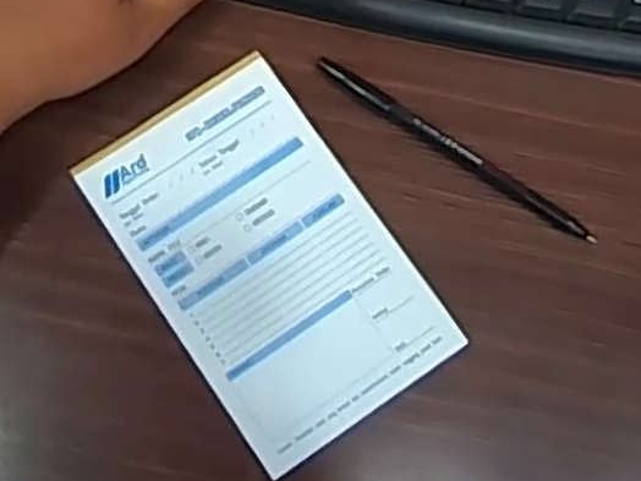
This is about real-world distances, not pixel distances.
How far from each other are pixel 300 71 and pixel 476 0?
0.090 metres

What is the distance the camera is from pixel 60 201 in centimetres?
39.4

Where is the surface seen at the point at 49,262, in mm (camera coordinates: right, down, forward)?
(-127, 10, 392)

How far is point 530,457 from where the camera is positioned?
39.2 cm

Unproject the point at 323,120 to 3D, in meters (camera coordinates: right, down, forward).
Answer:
(0.001, -0.056, 0.403)

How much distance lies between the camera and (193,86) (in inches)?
15.88

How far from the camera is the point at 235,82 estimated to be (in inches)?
15.87

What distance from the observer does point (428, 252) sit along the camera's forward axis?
40.2cm

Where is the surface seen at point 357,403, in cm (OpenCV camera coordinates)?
(1.6, 7.2, 37.6)

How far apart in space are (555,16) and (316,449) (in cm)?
23.0

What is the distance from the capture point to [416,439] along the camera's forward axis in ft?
1.274

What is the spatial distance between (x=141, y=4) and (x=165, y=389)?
0.570 feet

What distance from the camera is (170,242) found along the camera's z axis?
0.386 metres

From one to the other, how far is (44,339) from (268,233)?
0.116 meters

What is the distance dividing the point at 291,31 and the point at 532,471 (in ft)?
0.770

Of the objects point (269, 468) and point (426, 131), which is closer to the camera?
point (269, 468)

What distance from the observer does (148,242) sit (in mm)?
386

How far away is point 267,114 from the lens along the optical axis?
15.81 inches

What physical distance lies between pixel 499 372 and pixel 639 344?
0.065 metres

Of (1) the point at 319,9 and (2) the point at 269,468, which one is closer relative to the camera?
(2) the point at 269,468
